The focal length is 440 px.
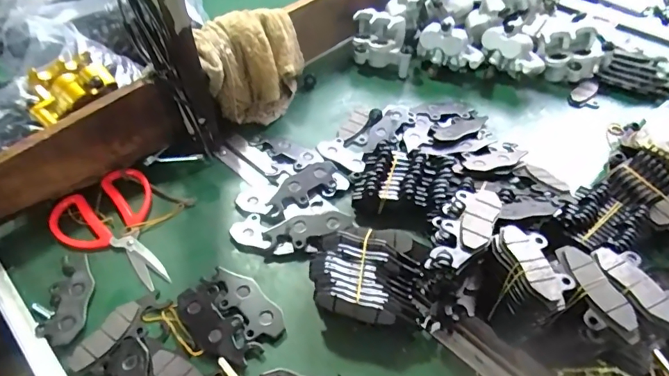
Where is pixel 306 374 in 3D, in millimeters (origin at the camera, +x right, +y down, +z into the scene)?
(-25, 160, 381)

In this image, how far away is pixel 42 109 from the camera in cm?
47.1

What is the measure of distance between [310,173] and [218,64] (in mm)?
162

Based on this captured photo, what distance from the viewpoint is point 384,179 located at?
0.491 meters

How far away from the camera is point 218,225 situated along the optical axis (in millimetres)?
502

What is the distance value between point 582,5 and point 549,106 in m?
0.309

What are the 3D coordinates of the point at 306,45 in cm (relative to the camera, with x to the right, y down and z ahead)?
(-4.3, -22.0, 67.6)

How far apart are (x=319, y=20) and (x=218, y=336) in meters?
0.463

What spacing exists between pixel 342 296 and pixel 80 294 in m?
0.257

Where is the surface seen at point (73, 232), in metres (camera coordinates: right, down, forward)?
(-0.289, 0.049, 0.480)

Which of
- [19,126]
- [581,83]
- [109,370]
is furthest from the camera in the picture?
[581,83]

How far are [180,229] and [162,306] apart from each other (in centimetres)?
10.2

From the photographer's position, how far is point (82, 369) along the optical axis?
14.95 inches

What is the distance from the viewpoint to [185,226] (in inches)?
19.62

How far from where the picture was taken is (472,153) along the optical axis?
53.5cm

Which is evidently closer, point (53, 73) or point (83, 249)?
point (83, 249)

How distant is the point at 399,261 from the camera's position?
1.345ft

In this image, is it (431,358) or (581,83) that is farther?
(581,83)

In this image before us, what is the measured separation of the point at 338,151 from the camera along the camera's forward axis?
559 mm

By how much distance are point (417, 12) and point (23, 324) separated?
2.094ft

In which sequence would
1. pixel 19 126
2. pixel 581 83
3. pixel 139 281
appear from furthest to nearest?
1. pixel 581 83
2. pixel 19 126
3. pixel 139 281

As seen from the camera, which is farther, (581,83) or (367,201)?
(581,83)

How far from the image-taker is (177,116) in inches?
20.95
